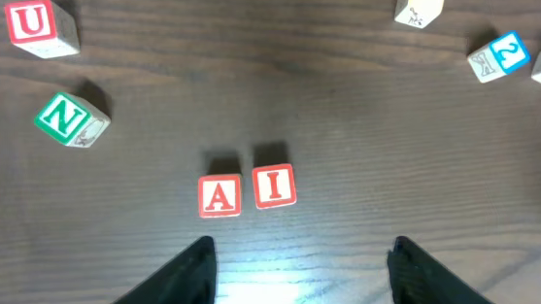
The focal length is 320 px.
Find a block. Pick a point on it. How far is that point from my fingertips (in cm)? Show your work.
Where the fingertips would meet: pixel (297, 254), depth ~ 9.5 cm
Block: pixel (42, 25), depth ~ 22.3 cm
Ahead = object depth - fingertip depth = 22.3 - 9.5 = 12.8 cm
Right of the fingertips ~ -18.4 cm
Down from the fingertips ~ -11.8 cm
Distance = sqrt(ahead**2 + right**2 + down**2) = sqrt(12.8**2 + (-18.4)**2 + (-11.8)**2) = 25.3 cm
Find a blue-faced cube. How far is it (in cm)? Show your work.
Position in the image: (499, 58)
Opposite edges: (490, 43), (508, 74)
Apparent size = sqrt((508 - 490)**2 + (74 - 43)**2) = 36 px
True size ~ 3.0 cm
Distance from the camera = focal length * true size / apparent size = 320 * 3.0 / 36 = 26.7 cm
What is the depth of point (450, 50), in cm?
29.2
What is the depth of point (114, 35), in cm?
25.8
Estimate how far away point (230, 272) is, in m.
0.26
